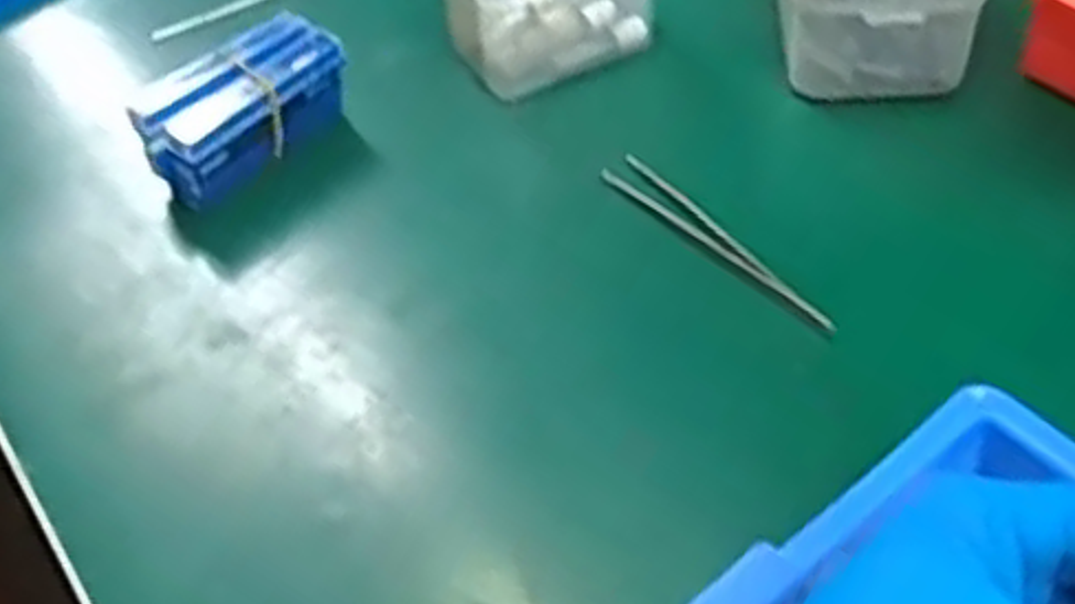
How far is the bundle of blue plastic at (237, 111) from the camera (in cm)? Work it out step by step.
Opposite edges: (151, 168), (338, 39)
Physical size ~ 10.3 cm
Apparent size = sqrt((338 - 151)**2 + (168 - 39)**2) = 227 px
Focal length ~ 1360 px
Depth = focal length * physical size / apparent size = 1360 * 10.3 / 227 = 61.7 cm
